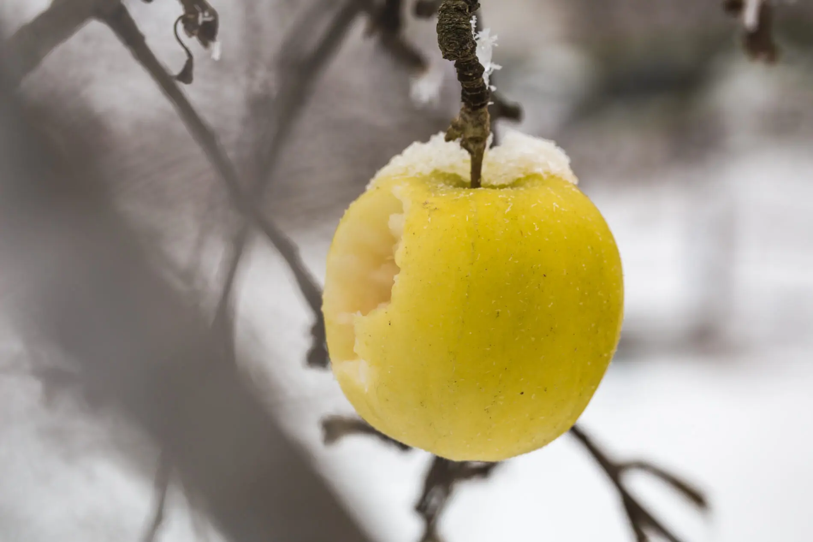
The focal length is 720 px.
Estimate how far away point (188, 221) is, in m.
0.235
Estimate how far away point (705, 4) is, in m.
0.241
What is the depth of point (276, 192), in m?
0.237
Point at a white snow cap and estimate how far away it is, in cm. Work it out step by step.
Pixel: (494, 161)
Edge pixels: (376, 174), (568, 159)
Span in the image = sqrt((568 - 376)**2 + (174 - 159)**2) = 193 px
Physical span ~ 4.6 cm
Depth = focal length * physical span / span in the image = 720 * 4.6 / 193 = 17.2 cm
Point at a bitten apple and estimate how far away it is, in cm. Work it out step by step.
Pixel: (474, 300)
Edge pixels: (449, 457), (505, 137)
Span in the image = sqrt((505 - 449)**2 + (457 - 137)**2) = 325 px
Physical span ~ 7.0 cm
Depth = focal length * physical span / span in the image = 720 * 7.0 / 325 = 15.5 cm
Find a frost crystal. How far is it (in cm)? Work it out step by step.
Pixel: (485, 50)
Edge pixels: (476, 16), (494, 90)
Span in the image = sqrt((494 - 476)**2 + (90 - 16)**2) = 76 px
Physical span ~ 1.7 cm
Depth = focal length * physical span / span in the image = 720 * 1.7 / 76 = 16.1 cm
